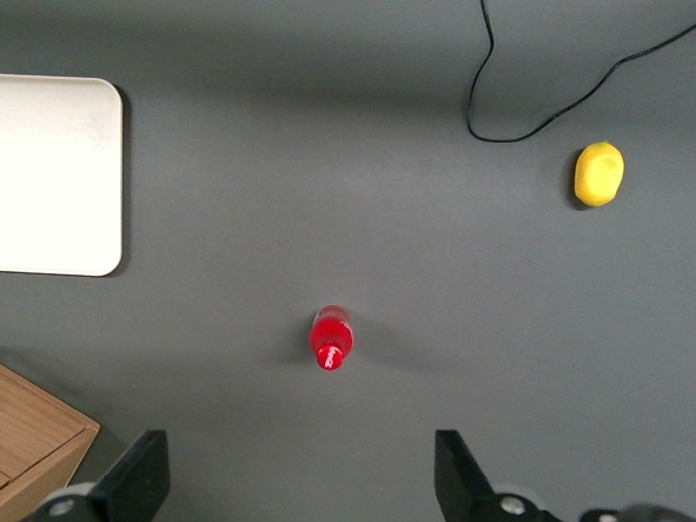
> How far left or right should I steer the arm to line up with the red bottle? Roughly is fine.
right: 15 millimetres
